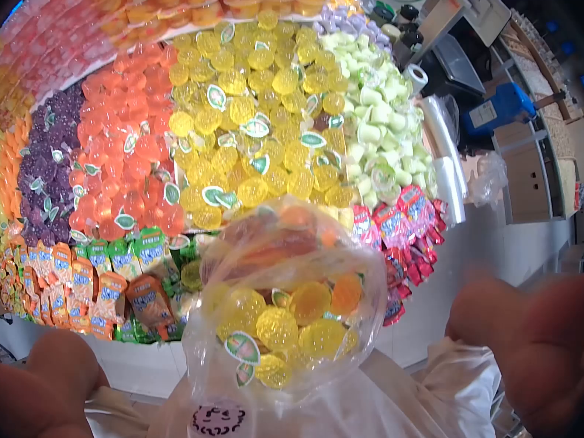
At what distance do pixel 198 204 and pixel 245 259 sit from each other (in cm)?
14.7

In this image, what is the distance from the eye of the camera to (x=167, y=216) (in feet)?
1.099

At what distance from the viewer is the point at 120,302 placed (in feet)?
1.045

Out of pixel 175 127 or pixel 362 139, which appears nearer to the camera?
pixel 175 127

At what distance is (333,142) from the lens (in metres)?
0.395

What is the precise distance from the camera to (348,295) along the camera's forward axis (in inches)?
9.59

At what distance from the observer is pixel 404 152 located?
1.409 feet

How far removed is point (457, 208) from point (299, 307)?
608 mm

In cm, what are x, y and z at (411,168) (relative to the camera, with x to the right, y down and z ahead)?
(25.6, -11.0, 43.2)

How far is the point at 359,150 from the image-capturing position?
16.22 inches

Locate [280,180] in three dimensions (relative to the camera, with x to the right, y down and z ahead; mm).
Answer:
(-19, -63, 367)

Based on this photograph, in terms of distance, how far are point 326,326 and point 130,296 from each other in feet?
1.162

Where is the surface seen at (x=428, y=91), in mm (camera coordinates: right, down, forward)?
(536, -498, 664)

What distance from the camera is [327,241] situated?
11.64 inches

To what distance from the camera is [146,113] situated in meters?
0.347

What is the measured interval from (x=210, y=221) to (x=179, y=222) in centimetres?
5.5

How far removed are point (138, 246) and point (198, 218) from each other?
5.19 inches

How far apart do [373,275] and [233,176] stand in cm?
28.2

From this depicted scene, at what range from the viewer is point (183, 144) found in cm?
35.7
